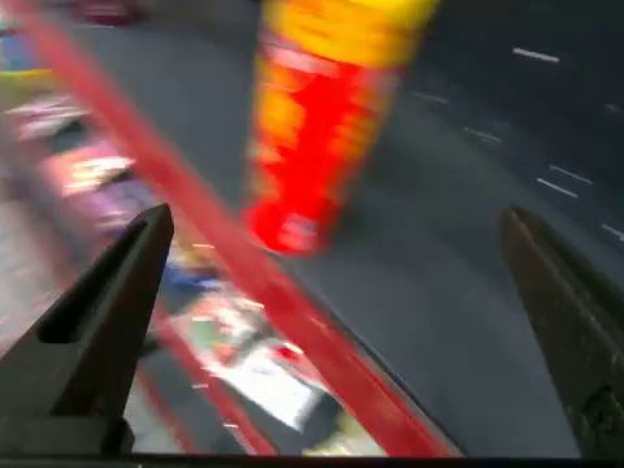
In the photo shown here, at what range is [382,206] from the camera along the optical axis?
408 millimetres

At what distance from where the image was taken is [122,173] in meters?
0.87

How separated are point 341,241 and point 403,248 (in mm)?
58

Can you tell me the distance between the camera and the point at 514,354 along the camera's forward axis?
0.34 metres

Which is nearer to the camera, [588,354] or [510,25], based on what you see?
[588,354]

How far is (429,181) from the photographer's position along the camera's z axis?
0.45m

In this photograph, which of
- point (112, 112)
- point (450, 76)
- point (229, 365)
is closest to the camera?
point (112, 112)

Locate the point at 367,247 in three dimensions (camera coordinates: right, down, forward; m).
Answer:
(0.048, 0.012, 0.371)

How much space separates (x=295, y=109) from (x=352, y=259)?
0.567ft

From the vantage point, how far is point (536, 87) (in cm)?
43.8

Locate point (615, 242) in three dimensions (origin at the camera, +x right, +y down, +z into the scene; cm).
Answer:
(31.1, 0.9, 44.5)

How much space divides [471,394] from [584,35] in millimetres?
334

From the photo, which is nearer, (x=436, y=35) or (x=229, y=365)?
(x=436, y=35)

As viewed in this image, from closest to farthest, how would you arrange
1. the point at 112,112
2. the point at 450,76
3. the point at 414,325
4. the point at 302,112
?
the point at 302,112 → the point at 414,325 → the point at 112,112 → the point at 450,76

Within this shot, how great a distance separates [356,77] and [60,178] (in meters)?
0.84

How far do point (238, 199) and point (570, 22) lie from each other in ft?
1.12

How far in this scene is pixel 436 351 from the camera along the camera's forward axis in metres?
0.33

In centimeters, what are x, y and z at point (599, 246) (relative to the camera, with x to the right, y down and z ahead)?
(30.1, 1.3, 45.3)

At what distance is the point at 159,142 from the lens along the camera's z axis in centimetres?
38.8

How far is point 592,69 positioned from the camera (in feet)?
1.31

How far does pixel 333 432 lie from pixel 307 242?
1.562ft

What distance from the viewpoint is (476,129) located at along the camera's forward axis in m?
0.49

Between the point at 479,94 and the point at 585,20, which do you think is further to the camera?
the point at 479,94
